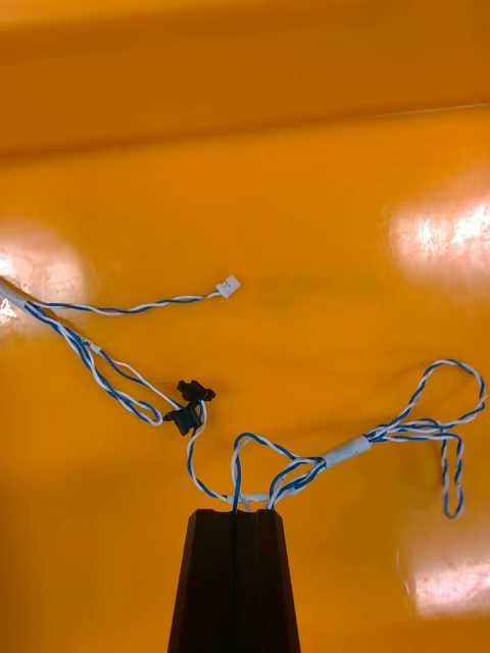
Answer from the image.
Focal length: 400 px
Prompt: Camera distance of point column 414, row 529? Use a full sentence.
Response: Seen from the camera, point column 414, row 529 lies at a depth of 17 centimetres.

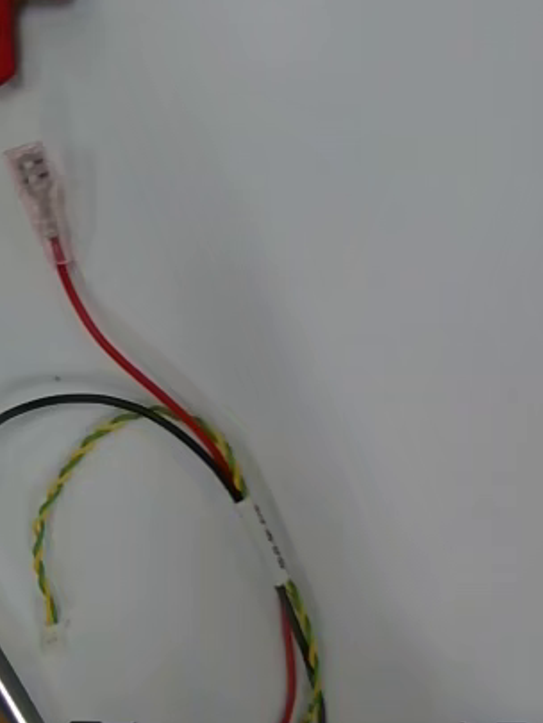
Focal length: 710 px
Prompt: Camera distance of point column 390, row 586? Use a full sentence.
Response: Seen from the camera, point column 390, row 586 lies at a depth of 17 centimetres.

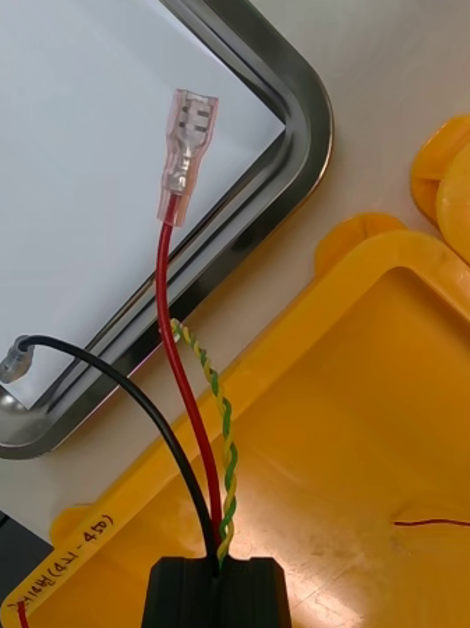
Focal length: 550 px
Prompt: Camera distance of point column 55, row 186? Use a full sentence.
Response: Seen from the camera, point column 55, row 186 lies at a depth of 27 centimetres.

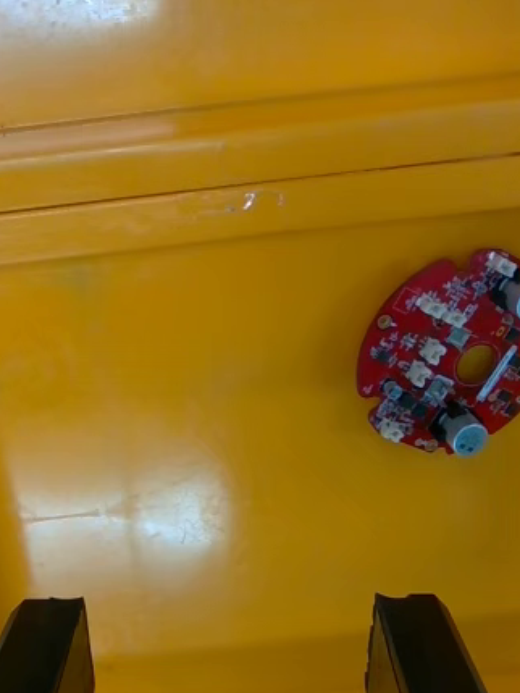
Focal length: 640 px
Prompt: Camera distance of point column 58, row 243? Use a full sentence.
Response: Seen from the camera, point column 58, row 243 lies at a depth of 18 centimetres.

